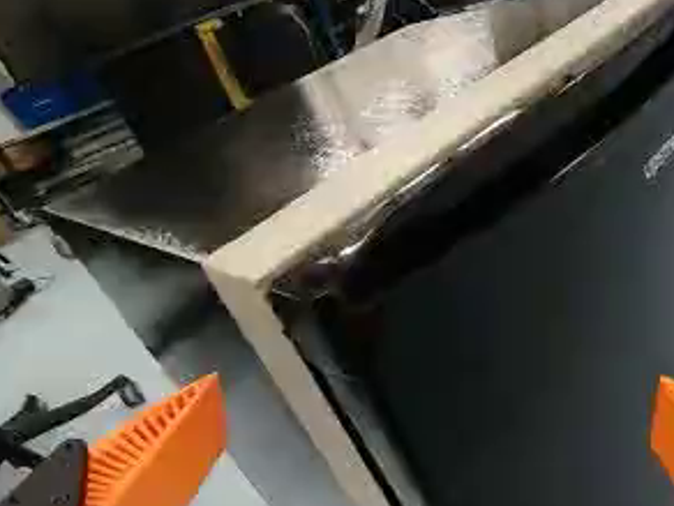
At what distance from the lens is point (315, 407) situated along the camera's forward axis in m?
0.240

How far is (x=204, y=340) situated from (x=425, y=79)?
0.725ft

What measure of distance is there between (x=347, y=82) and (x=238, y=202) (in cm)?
23.4

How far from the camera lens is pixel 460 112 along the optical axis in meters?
0.277

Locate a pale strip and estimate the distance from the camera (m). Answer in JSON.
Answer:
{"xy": [458, 130], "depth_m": 0.252}

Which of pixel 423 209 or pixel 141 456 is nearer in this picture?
pixel 141 456

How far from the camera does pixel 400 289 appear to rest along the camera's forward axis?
18.8 cm

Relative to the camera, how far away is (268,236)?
0.231 meters

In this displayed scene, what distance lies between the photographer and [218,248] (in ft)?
0.799

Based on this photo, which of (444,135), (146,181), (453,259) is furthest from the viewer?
(146,181)

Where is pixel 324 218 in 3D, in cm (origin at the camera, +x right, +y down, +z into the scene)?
(-0.4, -1.3, 22.3)

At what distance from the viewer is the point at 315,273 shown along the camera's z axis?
7.44 inches

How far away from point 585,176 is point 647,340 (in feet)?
0.413

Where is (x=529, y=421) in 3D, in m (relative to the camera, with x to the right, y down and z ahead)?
(0.088, 0.078, 0.239)

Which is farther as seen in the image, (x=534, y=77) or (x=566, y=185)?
(x=534, y=77)

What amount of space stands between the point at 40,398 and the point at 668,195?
2.212 meters

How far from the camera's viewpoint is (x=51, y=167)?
174.98 inches

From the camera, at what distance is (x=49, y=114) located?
4.147m
